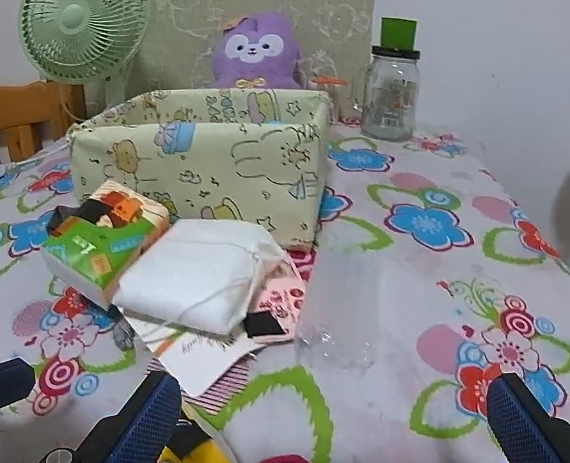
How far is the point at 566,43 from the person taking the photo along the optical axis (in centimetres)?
55.0

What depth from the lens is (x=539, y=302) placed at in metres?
0.242

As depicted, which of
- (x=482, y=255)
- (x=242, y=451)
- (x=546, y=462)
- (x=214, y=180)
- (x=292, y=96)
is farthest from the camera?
(x=292, y=96)

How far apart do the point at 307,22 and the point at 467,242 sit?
1.640ft

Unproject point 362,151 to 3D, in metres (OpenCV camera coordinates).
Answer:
(0.102, -0.108, 0.514)

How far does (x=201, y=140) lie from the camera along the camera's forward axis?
10.08 inches

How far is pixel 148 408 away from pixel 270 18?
649 mm

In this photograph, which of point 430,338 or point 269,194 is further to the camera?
point 269,194

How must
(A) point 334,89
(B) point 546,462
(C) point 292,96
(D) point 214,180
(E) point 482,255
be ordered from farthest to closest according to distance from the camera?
(A) point 334,89 → (C) point 292,96 → (E) point 482,255 → (D) point 214,180 → (B) point 546,462

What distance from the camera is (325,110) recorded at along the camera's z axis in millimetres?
319

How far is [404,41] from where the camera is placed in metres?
0.501

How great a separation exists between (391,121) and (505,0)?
0.347 meters

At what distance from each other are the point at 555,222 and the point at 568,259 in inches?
4.88

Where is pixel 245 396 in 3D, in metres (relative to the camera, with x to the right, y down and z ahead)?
(-0.021, 0.082, 0.186)

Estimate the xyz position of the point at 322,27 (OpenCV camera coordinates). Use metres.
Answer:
(0.056, -0.357, 0.622)

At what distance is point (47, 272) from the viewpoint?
0.920ft

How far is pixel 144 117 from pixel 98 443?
14.55 inches

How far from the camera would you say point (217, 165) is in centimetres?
26.5

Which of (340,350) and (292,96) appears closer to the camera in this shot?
(340,350)

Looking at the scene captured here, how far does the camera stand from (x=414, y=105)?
1.807 ft

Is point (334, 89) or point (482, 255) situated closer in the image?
point (482, 255)

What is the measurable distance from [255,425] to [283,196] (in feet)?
0.509

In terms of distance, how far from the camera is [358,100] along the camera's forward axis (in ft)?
2.181
